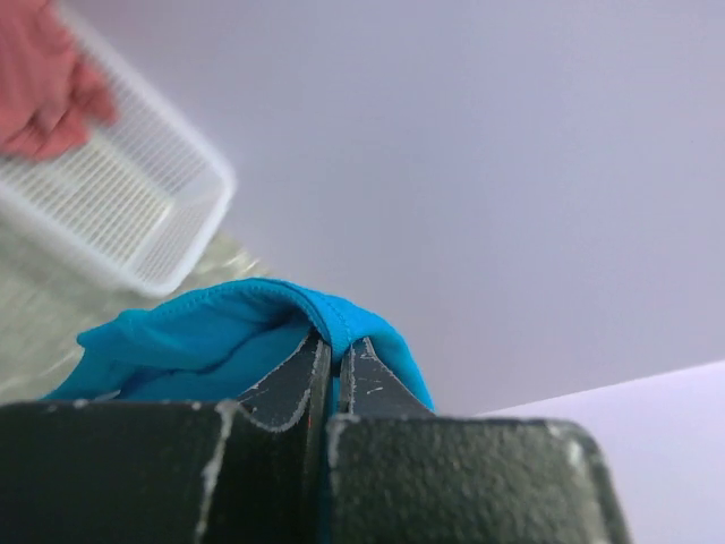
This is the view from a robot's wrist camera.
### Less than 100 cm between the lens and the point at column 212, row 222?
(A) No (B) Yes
B

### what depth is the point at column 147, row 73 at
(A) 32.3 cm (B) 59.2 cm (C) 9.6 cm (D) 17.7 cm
B

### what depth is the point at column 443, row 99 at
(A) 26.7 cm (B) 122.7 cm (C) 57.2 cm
C

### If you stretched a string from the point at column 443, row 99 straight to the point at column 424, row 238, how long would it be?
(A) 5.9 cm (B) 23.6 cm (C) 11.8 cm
B

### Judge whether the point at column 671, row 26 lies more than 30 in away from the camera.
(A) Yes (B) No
B

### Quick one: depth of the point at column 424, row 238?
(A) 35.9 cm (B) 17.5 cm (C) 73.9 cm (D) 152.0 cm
C

